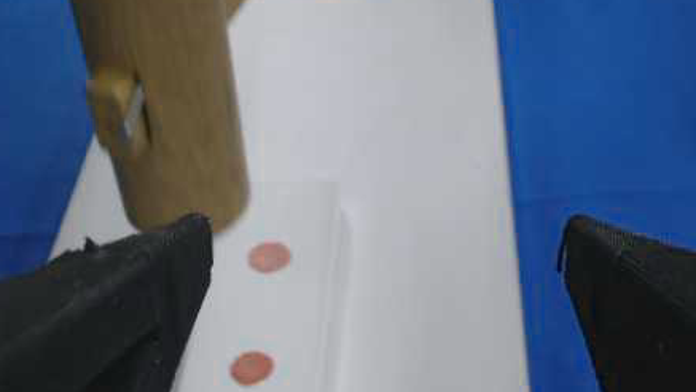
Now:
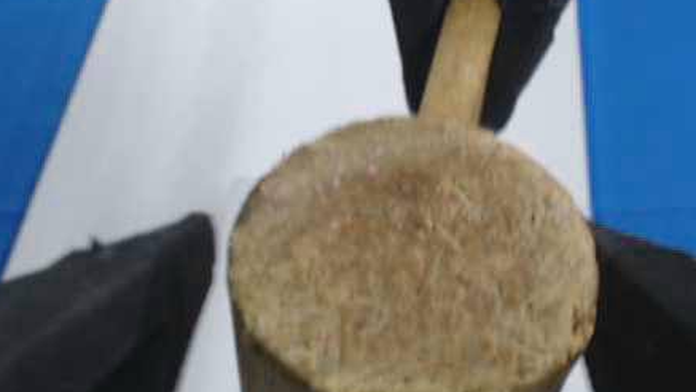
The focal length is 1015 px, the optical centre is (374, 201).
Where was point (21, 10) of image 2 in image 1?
[42, 83]
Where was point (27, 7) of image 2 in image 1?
[47, 80]
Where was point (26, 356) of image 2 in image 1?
on the gripper
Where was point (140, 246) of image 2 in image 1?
on the gripper
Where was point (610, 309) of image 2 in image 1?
on the gripper
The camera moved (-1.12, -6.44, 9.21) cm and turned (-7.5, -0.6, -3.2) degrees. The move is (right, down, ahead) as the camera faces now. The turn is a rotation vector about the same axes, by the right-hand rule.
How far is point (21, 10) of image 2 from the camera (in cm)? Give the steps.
Same point in image 1: (42, 83)
Lens distortion: small
With the camera's turn undone = (42, 83) rotated by (7.5, 0.6, 3.2) degrees = (56, -73)
Disparity in y = -73 − 10 = -83 px
Pixels from centre = -73 − 201 = -274 px
Depth = (focal length × move down − pixels from centre × move ahead) ÷ disparity = (1015 × (-6.44) − (-274) × 9.21) ÷ (-83) = (-6536.6 − (-2523.54)) ÷ (-83) = -4013.06 ÷ (-83) = 48.4 cm
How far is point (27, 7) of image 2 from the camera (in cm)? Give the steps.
Same point in image 1: (47, 80)
Lens distortion: small
With the camera's turn undone = (47, 80) rotated by (7.5, 0.6, 3.2) degrees = (62, -75)
Disparity in y = -75 − 7 = -82 px
Pixels from centre = -75 − 201 = -276 px
Depth = (focal length × move down − pixels from centre × move ahead) ÷ disparity = (1015 × (-6.44) − (-276) × 9.21) ÷ (-82) = (-6536.6 − (-2541.96)) ÷ (-82) = -3994.64 ÷ (-82) = 48.7 cm
